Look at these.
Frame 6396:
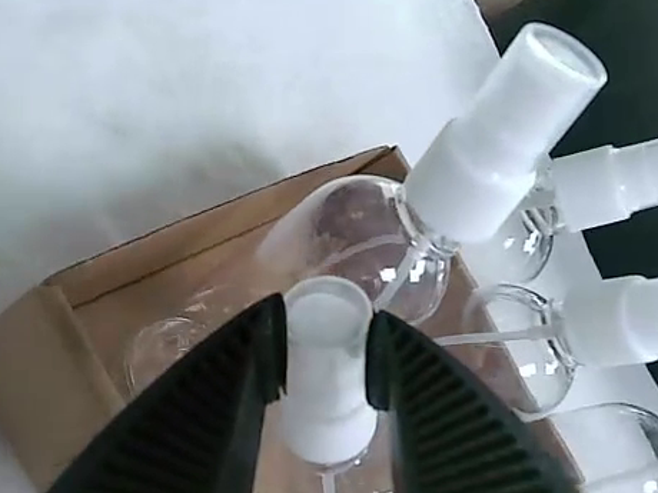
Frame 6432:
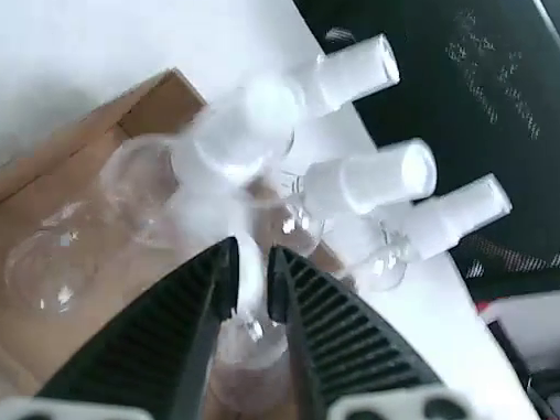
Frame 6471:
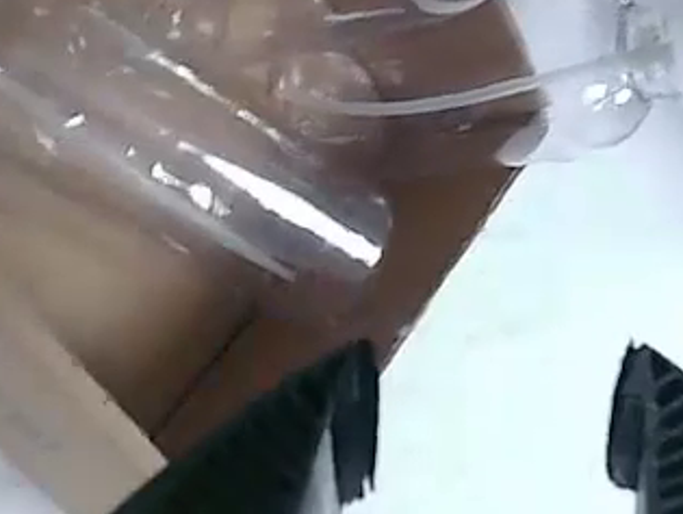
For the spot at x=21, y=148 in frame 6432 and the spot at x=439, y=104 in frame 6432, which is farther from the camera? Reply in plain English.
That would be the spot at x=439, y=104 in frame 6432.
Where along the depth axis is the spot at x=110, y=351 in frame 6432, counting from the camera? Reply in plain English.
Looks like 9.2 cm.
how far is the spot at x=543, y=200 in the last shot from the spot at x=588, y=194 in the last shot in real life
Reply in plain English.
3.2 cm
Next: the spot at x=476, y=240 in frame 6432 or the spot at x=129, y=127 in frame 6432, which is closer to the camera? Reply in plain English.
That would be the spot at x=129, y=127 in frame 6432.
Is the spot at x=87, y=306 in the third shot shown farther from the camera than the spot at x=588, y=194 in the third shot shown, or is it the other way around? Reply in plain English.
My answer is the spot at x=588, y=194 in the third shot shown.
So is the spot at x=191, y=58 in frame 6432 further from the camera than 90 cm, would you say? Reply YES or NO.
NO
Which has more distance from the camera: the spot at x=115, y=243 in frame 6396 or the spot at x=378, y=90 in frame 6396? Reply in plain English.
The spot at x=378, y=90 in frame 6396.
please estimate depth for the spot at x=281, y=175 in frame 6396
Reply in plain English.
Its depth is about 28.1 cm.
